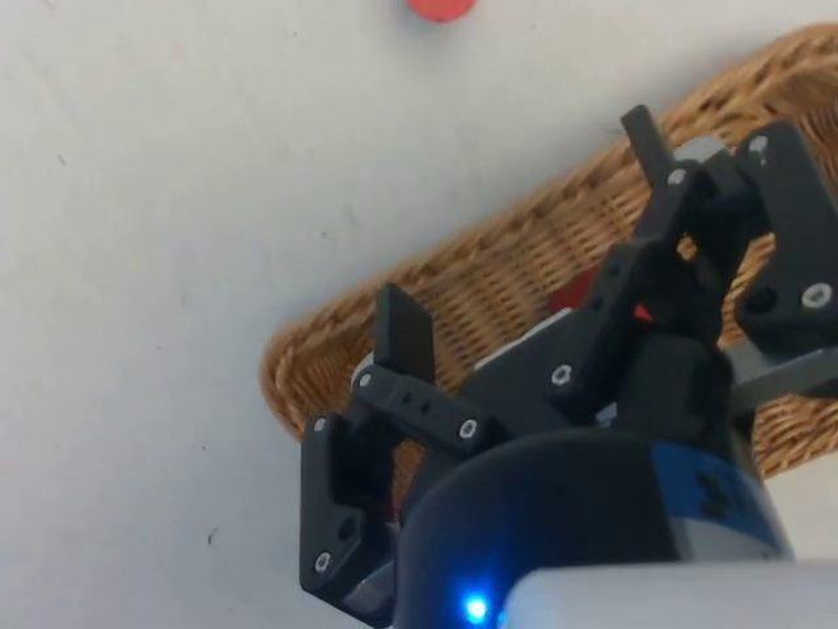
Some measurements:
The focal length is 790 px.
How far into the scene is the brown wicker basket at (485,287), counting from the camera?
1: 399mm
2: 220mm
1
